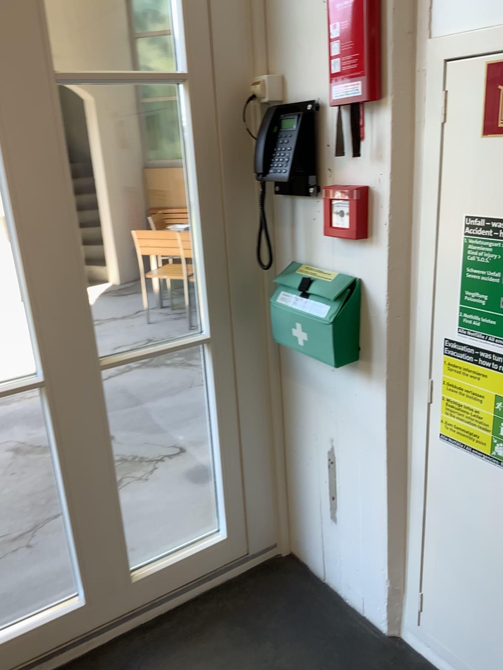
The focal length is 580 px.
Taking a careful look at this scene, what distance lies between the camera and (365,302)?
158cm

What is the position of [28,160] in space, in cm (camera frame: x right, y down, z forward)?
(-56, -44, 144)

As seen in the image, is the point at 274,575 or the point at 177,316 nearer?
the point at 274,575

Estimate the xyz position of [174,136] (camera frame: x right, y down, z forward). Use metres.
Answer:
(-0.32, -0.83, 2.39)

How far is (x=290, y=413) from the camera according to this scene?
207 cm

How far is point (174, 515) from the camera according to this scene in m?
2.49

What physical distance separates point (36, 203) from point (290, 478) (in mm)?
1320

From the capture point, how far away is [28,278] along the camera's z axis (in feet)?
5.00

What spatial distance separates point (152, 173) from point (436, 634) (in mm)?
2134

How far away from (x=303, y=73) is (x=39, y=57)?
70 cm

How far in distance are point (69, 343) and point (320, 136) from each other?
2.94ft

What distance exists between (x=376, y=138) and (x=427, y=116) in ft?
0.43

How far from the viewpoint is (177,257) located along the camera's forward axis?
2.19 meters

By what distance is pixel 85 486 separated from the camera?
5.74 ft

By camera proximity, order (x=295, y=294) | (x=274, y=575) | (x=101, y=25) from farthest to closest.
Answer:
(x=101, y=25) → (x=274, y=575) → (x=295, y=294)

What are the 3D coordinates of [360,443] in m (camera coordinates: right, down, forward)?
(0.33, 0.33, 1.76)

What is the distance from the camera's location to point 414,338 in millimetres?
1541

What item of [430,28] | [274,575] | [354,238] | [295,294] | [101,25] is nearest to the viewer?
[430,28]

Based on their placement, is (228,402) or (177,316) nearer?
(228,402)

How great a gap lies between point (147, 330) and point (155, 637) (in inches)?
64.1

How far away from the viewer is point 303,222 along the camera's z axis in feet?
5.75

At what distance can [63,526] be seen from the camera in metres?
2.47

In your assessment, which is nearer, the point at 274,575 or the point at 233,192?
the point at 233,192
